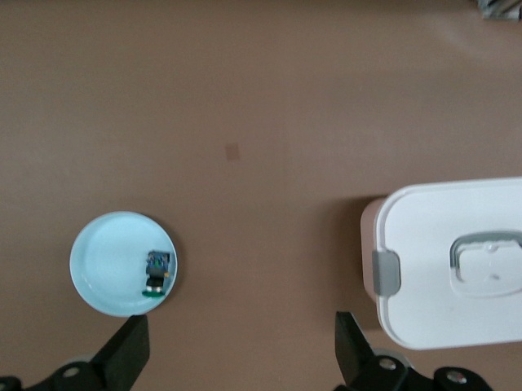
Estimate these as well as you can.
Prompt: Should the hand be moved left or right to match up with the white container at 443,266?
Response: Should be right.

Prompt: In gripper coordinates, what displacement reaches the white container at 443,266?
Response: The gripper should go 26.9 cm right, 6.1 cm down and 28.6 cm forward.

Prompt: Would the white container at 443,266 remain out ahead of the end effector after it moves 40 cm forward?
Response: no

